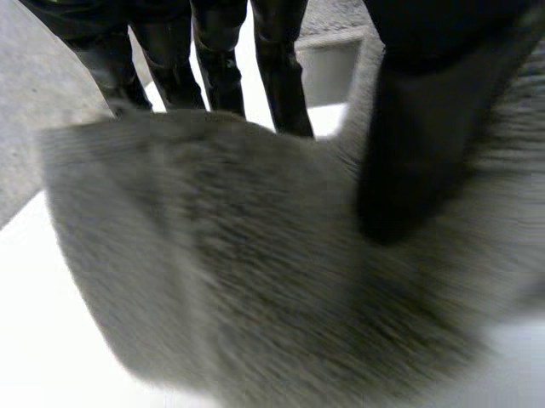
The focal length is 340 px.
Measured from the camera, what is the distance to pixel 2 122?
40.8 centimetres

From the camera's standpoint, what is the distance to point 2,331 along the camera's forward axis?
0.832 feet

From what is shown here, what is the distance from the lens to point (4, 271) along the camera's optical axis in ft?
1.06

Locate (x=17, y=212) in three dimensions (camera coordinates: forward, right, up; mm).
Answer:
(431, -333, -8)

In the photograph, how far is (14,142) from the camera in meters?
0.42

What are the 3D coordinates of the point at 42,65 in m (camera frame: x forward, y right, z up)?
(0.424, -0.296, 0.182)

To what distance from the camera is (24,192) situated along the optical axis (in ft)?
1.42

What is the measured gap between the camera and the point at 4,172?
418 millimetres

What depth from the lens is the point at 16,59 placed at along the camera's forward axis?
40.6cm

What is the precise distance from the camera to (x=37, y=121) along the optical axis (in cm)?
43.1

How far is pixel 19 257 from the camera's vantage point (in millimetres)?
329
